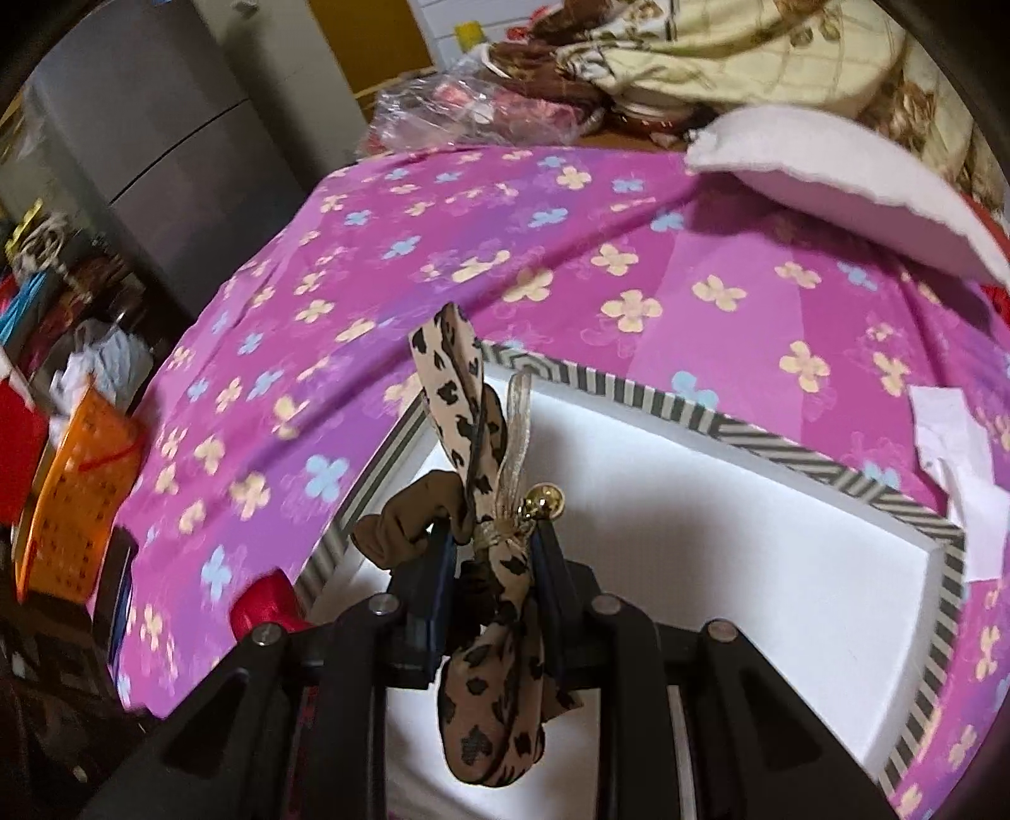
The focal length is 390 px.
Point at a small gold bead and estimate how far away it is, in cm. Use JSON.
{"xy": [545, 499], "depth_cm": 12.2}
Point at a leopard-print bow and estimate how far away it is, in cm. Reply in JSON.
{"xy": [496, 696], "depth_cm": 8.1}
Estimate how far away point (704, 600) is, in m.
0.148
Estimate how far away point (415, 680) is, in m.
0.066
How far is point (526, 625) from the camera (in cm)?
9.6
